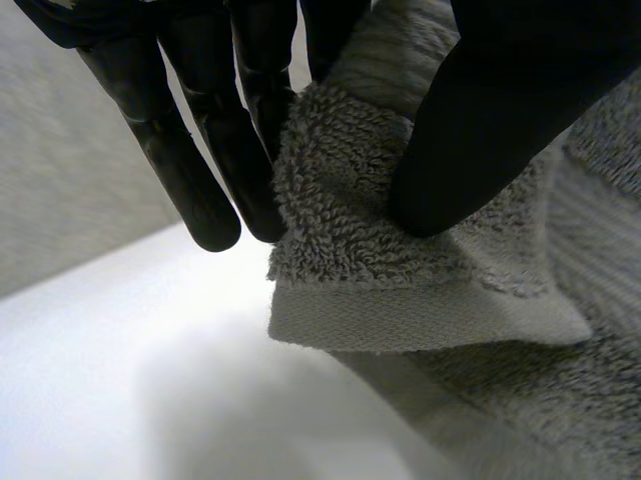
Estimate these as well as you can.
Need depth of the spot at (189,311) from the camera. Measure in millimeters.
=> 350 mm
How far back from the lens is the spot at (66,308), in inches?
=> 15.9 in
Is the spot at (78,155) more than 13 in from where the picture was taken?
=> yes
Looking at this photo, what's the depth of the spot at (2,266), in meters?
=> 0.491 m
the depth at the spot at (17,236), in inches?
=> 19.5 in
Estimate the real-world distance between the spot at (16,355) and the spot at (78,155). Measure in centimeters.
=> 28.4 cm
